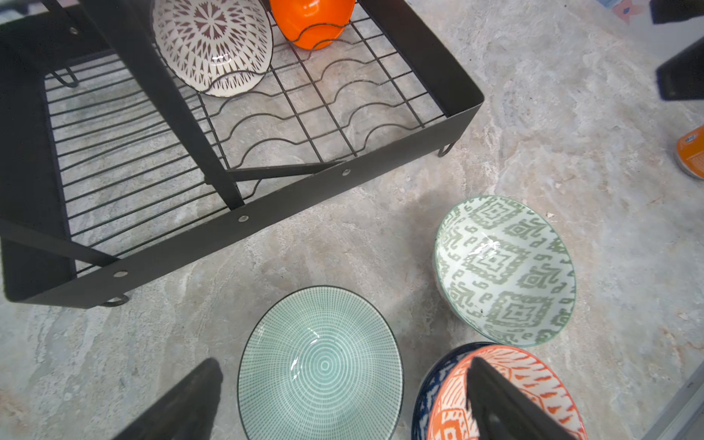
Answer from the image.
Answer this for the image: the spot at pixel <62, 191> closer to the camera than the spot at pixel <618, 43>?
yes
I need the actual distance from the mint green bowl @ <320, 366> to the spot at pixel <621, 340>, not the on-screen one. Reply in plain English.
The distance is about 29.7 cm.
What distance is there between the spot at pixel <609, 418> and the spot at pixel <258, 236>? Reply in plain English.
The distance is about 36.4 cm.
Depth check: is the mint green bowl @ <320, 366> in front of the spot at pixel <617, 209> from the camera's point of view?
yes
what depth is the spot at pixel <609, 418> at
Reply in plain English.
It's 23.2 cm away.
Judging from the image, how far is the spot at pixel <617, 209> from the spot at pixel <62, 191>? Reply in plain English.
Roughly 60.1 cm in a straight line.
